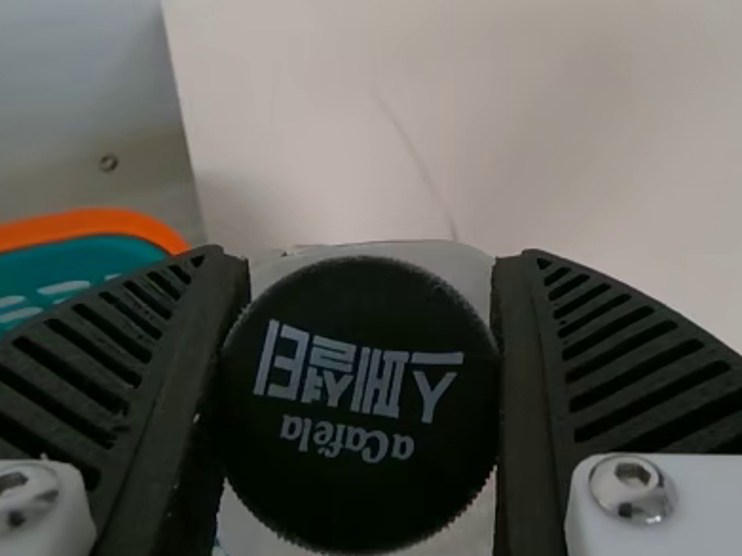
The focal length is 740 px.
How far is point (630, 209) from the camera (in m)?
0.405
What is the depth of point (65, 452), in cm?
7.8
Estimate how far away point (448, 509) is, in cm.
9.7
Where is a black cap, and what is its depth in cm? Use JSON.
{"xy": [357, 369], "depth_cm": 9.8}
